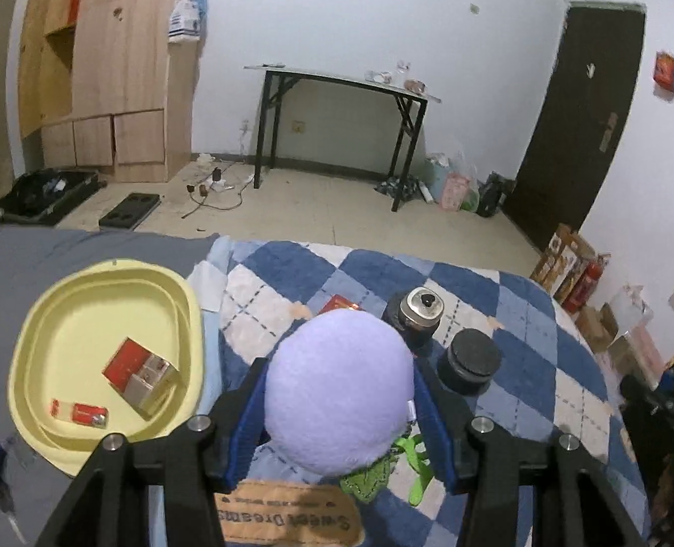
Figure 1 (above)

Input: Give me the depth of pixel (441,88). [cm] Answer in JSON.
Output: {"answer_cm": 171.6}
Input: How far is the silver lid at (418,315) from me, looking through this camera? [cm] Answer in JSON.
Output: {"answer_cm": 31.7}
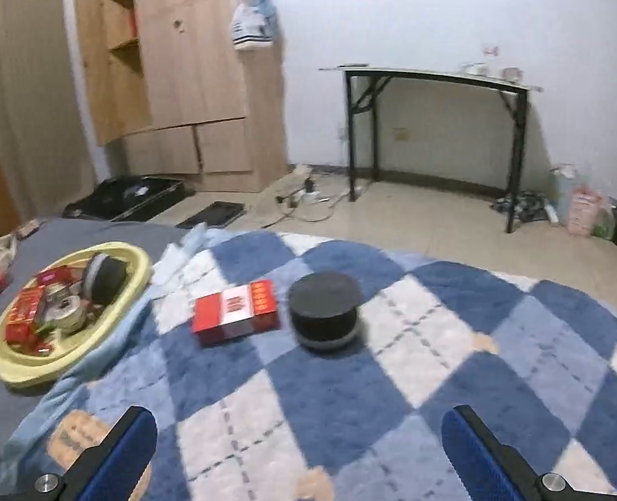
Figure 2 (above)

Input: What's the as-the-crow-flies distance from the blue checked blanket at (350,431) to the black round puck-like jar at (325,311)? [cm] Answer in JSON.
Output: {"answer_cm": 11.5}
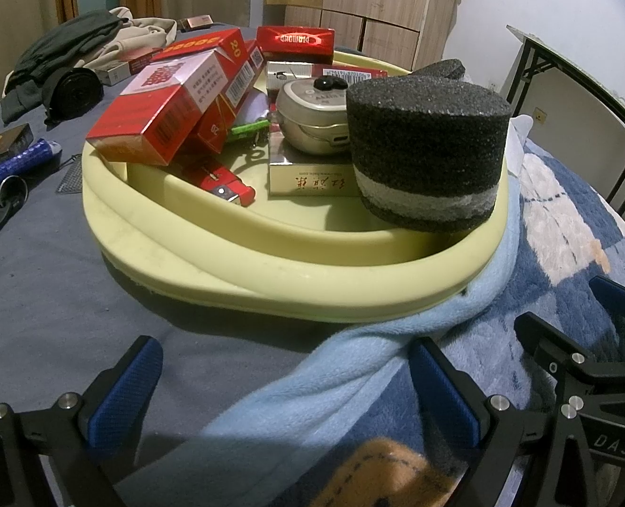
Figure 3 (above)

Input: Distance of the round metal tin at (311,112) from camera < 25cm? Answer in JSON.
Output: {"answer": true}
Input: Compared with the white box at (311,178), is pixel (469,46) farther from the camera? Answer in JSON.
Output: {"answer": true}
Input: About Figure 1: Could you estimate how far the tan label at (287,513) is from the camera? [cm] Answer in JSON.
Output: {"answer_cm": 21.0}
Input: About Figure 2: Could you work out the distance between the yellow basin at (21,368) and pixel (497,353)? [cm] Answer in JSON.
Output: {"answer_cm": 57.8}
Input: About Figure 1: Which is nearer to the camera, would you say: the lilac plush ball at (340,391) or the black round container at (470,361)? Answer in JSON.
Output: {"answer": "lilac plush ball"}
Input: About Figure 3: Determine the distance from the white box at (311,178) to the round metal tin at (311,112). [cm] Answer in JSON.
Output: {"answer_cm": 3.6}
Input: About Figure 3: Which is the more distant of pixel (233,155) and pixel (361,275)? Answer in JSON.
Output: {"answer": "pixel (233,155)"}
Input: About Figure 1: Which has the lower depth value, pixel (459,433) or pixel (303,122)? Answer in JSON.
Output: {"answer": "pixel (459,433)"}
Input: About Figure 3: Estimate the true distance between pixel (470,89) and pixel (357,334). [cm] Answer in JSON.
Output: {"answer_cm": 10.5}
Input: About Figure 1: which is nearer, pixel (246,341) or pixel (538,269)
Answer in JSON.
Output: {"answer": "pixel (246,341)"}
